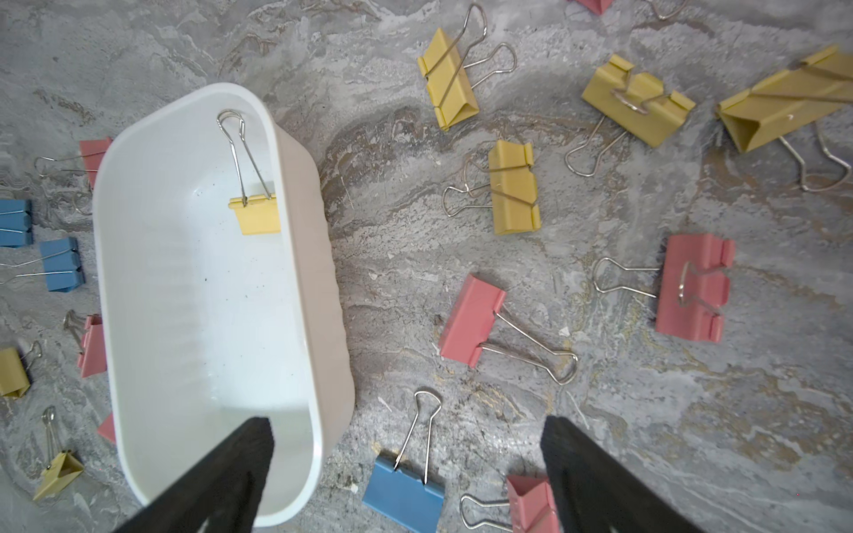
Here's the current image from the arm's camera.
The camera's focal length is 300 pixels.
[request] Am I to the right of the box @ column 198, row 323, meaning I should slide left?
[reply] yes
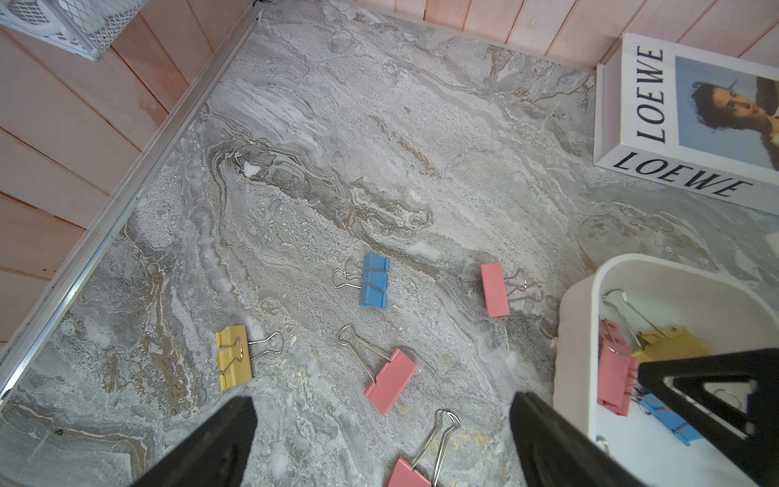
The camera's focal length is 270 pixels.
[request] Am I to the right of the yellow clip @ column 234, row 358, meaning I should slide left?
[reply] yes
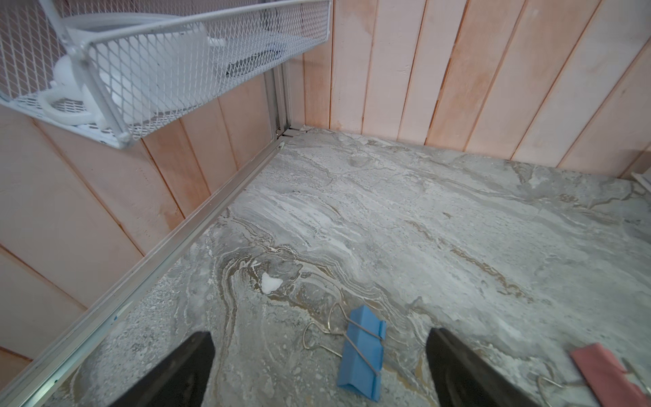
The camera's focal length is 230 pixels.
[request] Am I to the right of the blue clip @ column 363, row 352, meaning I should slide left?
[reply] no
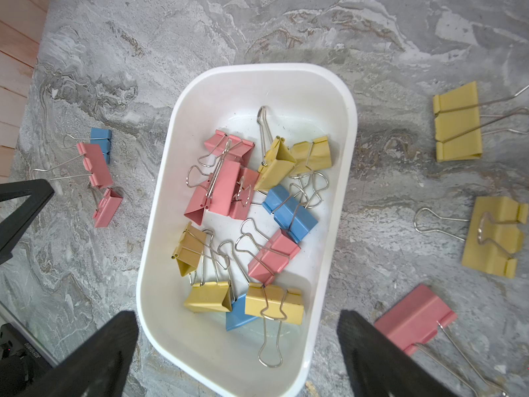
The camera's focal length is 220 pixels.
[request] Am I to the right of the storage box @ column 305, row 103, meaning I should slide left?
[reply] no
